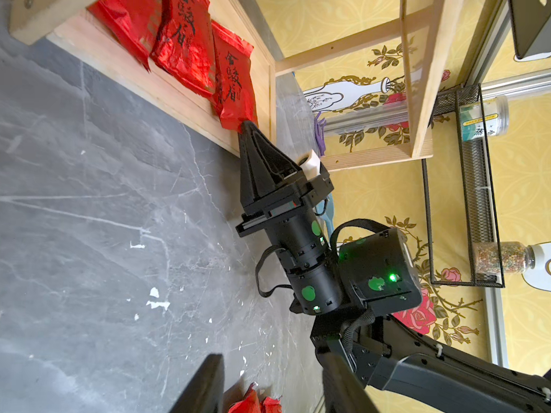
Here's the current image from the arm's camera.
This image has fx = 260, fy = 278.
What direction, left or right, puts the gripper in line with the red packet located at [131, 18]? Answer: left
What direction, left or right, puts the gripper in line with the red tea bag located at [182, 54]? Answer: left
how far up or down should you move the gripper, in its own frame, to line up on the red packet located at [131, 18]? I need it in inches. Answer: up 4.8 in
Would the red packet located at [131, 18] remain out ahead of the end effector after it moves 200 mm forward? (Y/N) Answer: N
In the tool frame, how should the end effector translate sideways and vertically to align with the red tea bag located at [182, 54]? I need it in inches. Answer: left 2.6 in; up 4.2 in
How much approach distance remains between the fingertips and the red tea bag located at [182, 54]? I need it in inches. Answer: 6.6 in
